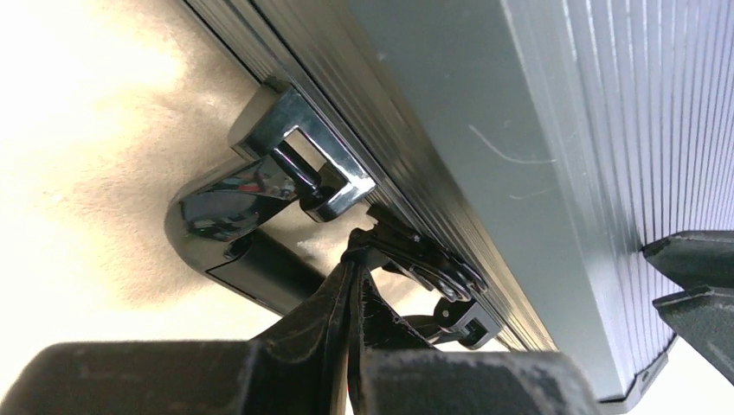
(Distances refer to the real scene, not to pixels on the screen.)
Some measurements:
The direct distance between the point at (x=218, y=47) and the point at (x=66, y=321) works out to 98 millimetres.
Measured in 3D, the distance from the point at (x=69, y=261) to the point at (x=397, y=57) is 119 millimetres.
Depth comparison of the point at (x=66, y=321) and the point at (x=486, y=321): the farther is the point at (x=486, y=321).
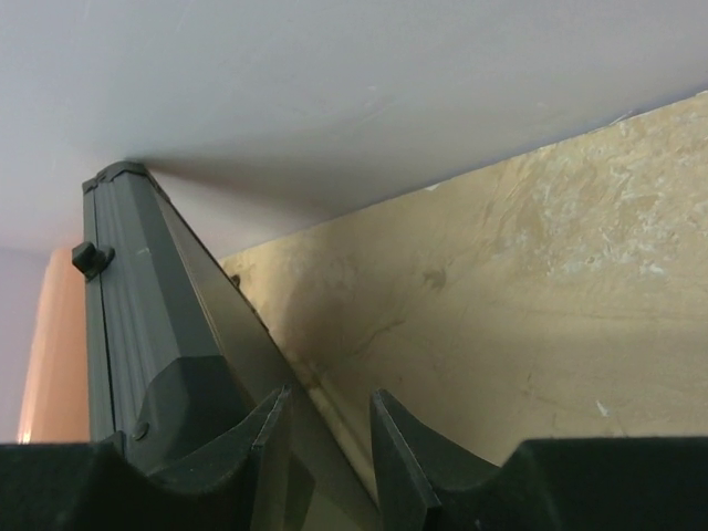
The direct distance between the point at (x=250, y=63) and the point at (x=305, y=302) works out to 283 millimetres.
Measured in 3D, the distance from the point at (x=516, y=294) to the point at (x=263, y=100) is 182 millimetres.
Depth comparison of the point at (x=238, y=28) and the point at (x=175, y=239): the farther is the point at (x=175, y=239).
